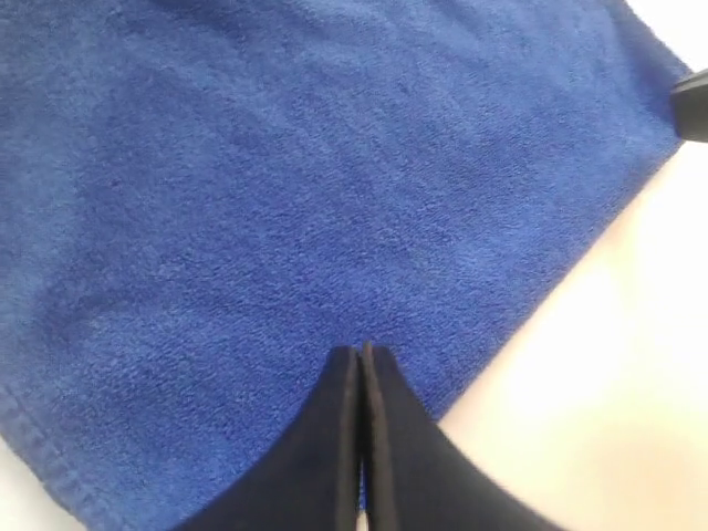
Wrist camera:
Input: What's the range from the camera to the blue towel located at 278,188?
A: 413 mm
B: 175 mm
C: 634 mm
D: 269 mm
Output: B: 175 mm
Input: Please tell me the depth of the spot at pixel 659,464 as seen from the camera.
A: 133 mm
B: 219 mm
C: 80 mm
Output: B: 219 mm
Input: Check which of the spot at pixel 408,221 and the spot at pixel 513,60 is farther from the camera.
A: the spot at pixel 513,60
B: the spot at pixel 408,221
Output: A: the spot at pixel 513,60
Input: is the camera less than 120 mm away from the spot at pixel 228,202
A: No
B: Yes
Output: A: No
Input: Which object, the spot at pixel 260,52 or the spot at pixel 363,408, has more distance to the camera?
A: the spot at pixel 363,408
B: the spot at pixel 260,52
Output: B: the spot at pixel 260,52
